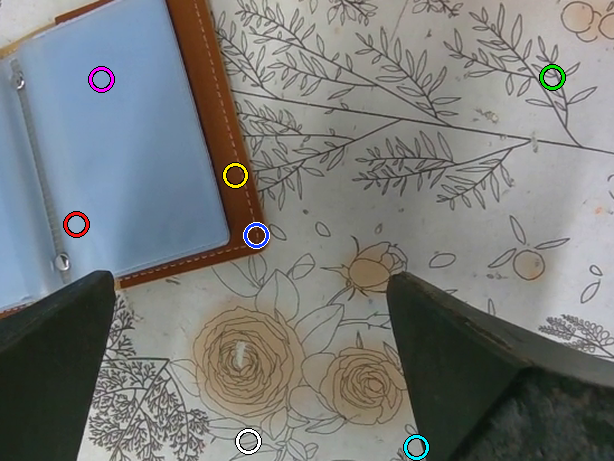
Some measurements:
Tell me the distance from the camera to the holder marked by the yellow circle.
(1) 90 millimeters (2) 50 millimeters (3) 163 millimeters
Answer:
(3) 163 millimeters
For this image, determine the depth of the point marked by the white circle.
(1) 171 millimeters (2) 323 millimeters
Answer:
(1) 171 millimeters
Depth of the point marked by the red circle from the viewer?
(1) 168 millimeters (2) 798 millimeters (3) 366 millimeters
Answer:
(1) 168 millimeters
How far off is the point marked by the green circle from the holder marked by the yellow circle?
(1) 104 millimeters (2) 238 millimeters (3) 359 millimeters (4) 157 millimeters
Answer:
(1) 104 millimeters
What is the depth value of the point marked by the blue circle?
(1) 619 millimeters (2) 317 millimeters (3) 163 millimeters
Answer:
(3) 163 millimeters
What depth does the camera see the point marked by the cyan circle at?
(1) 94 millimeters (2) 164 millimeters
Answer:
(2) 164 millimeters
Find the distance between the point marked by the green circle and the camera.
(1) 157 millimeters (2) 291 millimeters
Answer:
(1) 157 millimeters
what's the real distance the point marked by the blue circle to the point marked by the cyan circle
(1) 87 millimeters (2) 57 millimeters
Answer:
(1) 87 millimeters
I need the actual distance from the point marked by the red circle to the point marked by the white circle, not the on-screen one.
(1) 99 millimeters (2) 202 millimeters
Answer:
(1) 99 millimeters
